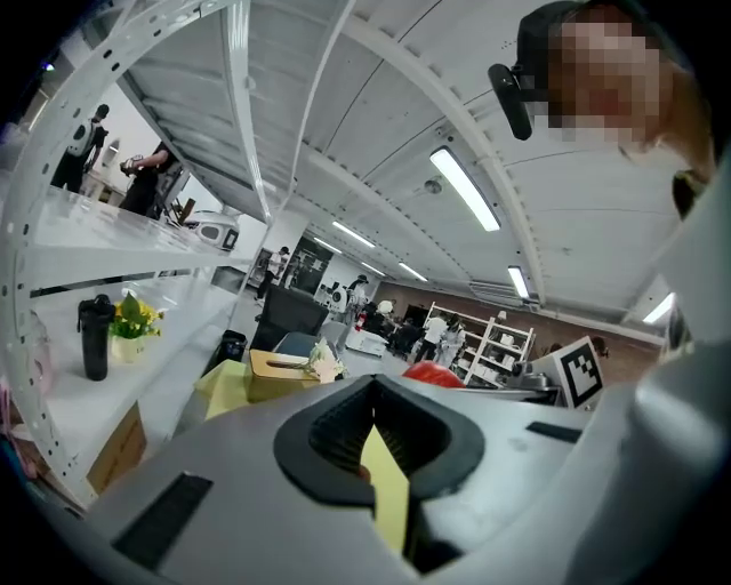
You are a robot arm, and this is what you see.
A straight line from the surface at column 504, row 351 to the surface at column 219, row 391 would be 5.08 m long.
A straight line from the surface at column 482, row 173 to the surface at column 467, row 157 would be 0.26 m long.
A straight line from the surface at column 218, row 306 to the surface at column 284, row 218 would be 4.37 m long.
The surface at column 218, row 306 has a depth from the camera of 1.10 m.
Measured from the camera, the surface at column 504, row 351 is 3.52 m away.
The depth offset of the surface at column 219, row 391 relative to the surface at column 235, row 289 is -3.28 m.
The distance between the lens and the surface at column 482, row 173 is 1.49 m.
